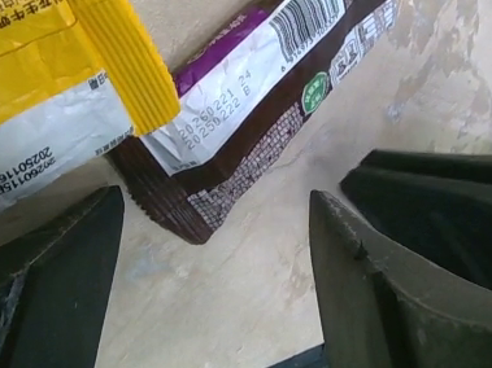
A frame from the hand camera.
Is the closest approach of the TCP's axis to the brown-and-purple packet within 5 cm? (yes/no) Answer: yes
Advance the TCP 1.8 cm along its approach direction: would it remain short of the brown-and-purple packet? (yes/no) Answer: yes
